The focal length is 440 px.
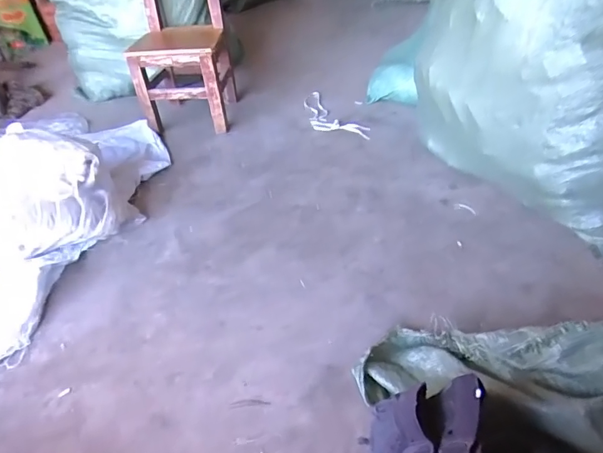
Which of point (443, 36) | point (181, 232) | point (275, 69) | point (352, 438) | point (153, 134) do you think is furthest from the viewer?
point (275, 69)

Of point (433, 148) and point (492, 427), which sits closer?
point (492, 427)

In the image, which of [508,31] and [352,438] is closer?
[352,438]

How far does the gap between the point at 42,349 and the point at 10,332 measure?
0.316ft

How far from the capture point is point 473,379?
62.0 cm

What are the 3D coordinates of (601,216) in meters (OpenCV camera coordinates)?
(0.735, -0.025, 1.070)

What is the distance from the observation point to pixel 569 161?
39.94 inches

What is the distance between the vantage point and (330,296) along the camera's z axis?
1058mm

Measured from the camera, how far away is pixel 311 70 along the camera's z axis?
2.35 meters

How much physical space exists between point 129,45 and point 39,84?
75.8 cm

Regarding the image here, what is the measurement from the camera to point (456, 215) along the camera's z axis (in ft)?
4.00

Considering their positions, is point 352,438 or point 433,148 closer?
point 352,438

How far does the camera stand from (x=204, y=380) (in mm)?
920

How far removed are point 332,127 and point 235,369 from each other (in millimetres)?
1032

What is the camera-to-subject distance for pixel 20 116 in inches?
78.76

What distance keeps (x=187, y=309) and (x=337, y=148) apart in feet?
2.62

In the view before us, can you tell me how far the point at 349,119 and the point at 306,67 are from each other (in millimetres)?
867

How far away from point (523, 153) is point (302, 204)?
0.61 metres

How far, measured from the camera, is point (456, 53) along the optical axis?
3.545 feet

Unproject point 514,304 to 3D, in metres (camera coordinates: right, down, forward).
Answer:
(0.483, 0.177, 0.990)

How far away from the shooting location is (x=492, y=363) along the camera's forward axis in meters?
0.78

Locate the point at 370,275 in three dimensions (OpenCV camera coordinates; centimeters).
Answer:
(17.1, 12.2, 108.7)

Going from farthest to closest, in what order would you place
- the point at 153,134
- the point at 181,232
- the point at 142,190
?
the point at 153,134 → the point at 142,190 → the point at 181,232
